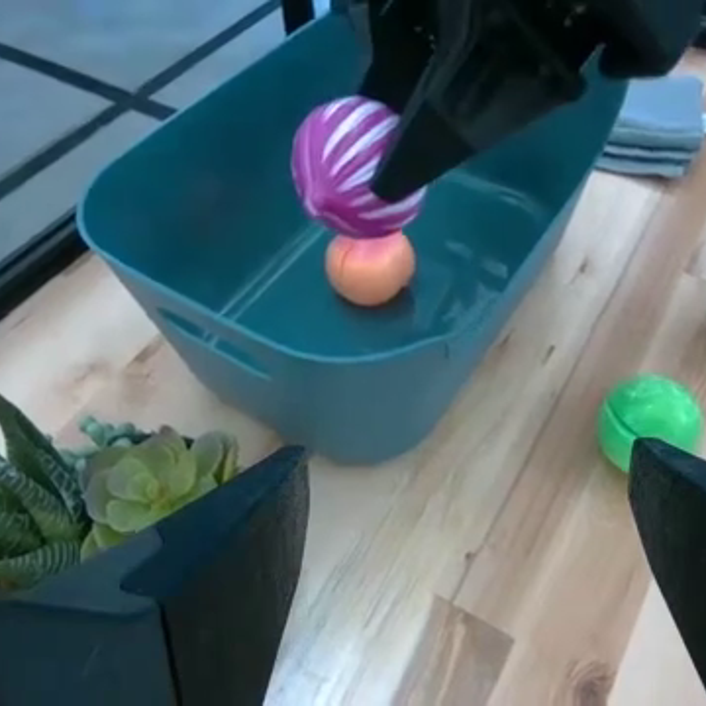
If a sideways scanning beam hits the peach after the potted succulent, is it travelling toward the left or right?
(A) right (B) left

(A) right

With only the camera's flash as light, would the potted succulent receive less flash light than the peach?
(A) yes (B) no

(B) no

Is more or less of the potted succulent found on the photo's right half than on its left half?
(A) less (B) more

(A) less

Would the peach need a longer hook than the potted succulent to pull it in to the camera?
(A) yes (B) no

(A) yes

Rotating the picture 90 degrees counterclockwise, which would sit farther right, the peach or the potted succulent?
(A) the potted succulent (B) the peach

(A) the potted succulent

